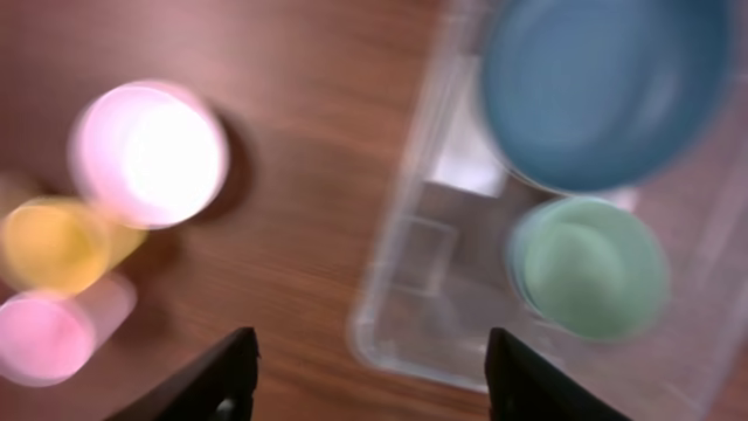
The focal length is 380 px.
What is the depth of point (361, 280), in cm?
39.3
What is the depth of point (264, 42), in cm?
35.1
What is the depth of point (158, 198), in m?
0.358
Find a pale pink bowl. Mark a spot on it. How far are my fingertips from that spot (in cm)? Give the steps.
Where the fingertips would meet: at (371, 345), depth ~ 9.5 cm
Pale pink bowl: at (149, 150), depth ~ 35.7 cm
Forward = object depth - fingertip depth = 35.7 - 9.5 = 26.2 cm
Right of the fingertips ~ -21.4 cm
Down from the fingertips ~ -9.2 cm
Distance = sqrt(forward**2 + right**2 + down**2) = sqrt(26.2**2 + (-21.4)**2 + (-9.2)**2) = 35.1 cm
